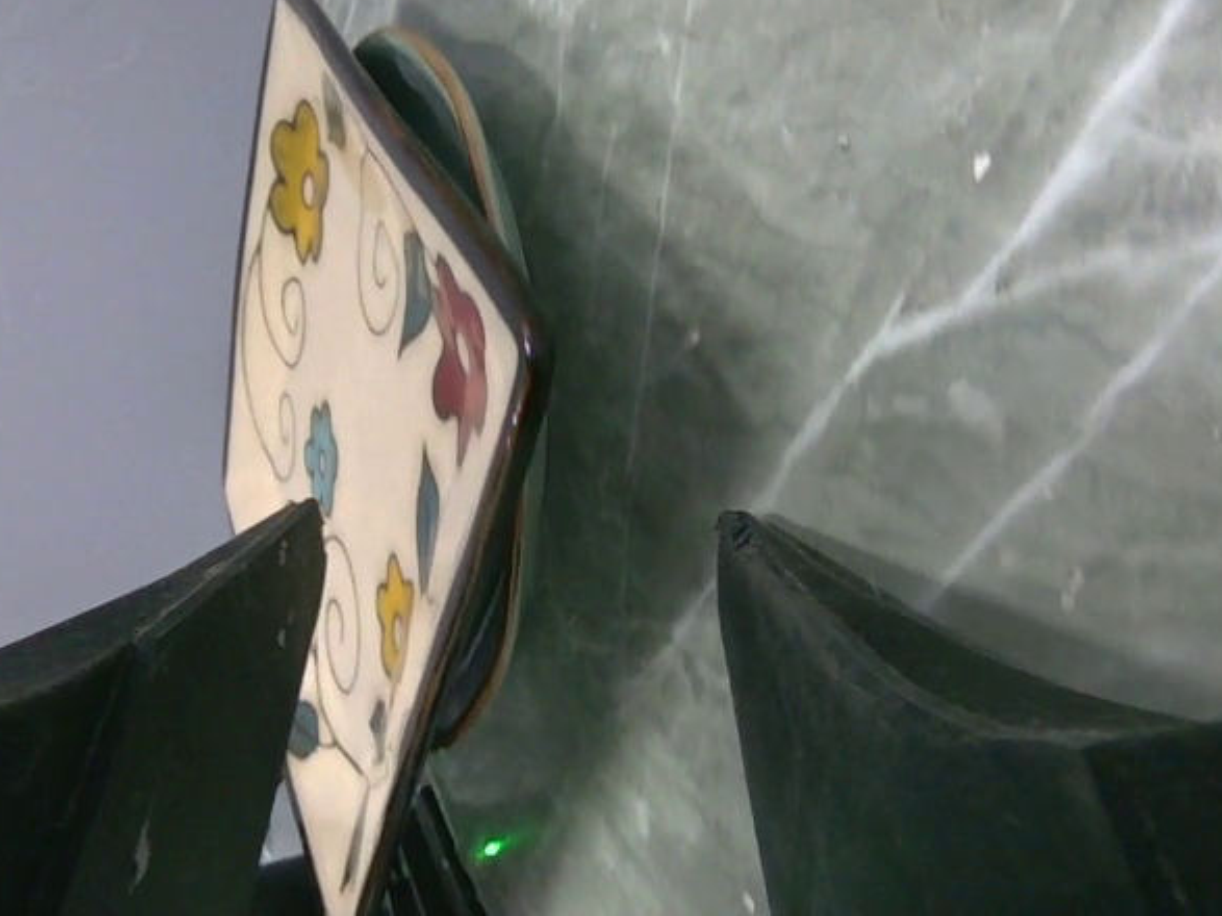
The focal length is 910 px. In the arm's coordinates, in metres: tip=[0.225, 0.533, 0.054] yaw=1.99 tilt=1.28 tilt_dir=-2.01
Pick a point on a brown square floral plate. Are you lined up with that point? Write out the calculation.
Brown square floral plate: pixel (390, 352)
Going straight down, the gripper lands at: (516, 525)
Gap right in the picture ≈ -0.079 m
Gap up in the picture ≈ 0.029 m
Picture right, in the arm's axes = (cos(yaw), sin(yaw)) = (cos(1.99), sin(1.99)) = (-0.407, 0.913)
Picture up, in the arm's axes = (-sin(yaw), cos(yaw)) = (-0.913, -0.407)
Move = gap right × picture right + gap up × picture up = -0.079 × (-0.407, 0.913) + 0.029 × (-0.913, -0.407) = (0.006, -0.084) m
Target = tip + move = (0.225, 0.533) + (0.006, -0.084) = (0.231, 0.449) m
Length of the move = √(0.006² + (-0.084)²) = 0.084 m
Lined up (within 0.02 m)? 0.084 ≥ 0.02, so no
